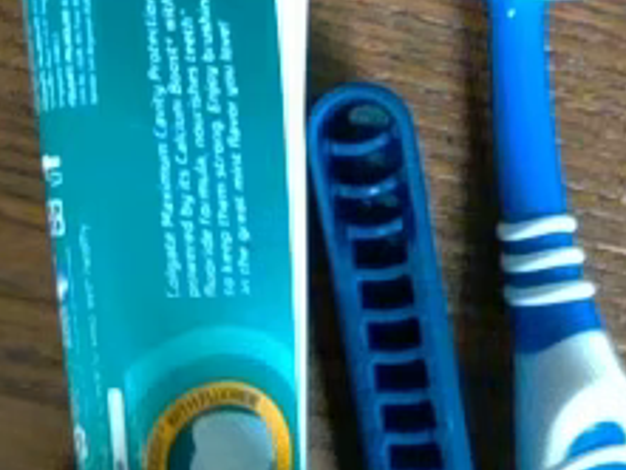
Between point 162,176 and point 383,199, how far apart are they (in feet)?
0.087

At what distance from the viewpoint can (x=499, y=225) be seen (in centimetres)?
10.9

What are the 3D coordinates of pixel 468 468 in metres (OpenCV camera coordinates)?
(0.016, 0.025, 0.101)

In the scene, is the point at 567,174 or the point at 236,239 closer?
the point at 236,239

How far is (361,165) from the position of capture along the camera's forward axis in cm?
9.9

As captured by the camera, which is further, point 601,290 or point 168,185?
point 601,290

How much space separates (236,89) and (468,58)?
0.111 feet

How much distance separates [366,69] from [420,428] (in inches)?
1.57

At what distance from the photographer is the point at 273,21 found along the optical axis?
87 millimetres

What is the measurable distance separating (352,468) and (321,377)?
0.44 inches

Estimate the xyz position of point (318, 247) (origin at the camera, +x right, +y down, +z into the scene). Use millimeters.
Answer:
(0, 1, 103)

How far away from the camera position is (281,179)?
0.087 m

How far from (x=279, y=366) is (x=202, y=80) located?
2.7cm

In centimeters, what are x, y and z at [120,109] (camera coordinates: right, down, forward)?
(-1.8, -1.1, 8.3)

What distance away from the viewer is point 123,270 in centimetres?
8.3

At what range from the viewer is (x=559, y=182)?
0.106 metres

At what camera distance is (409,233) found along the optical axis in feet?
0.323

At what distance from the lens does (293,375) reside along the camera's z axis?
0.284 feet

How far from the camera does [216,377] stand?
0.274 ft

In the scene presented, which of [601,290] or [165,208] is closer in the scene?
[165,208]

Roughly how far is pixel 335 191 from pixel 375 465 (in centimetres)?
3.0
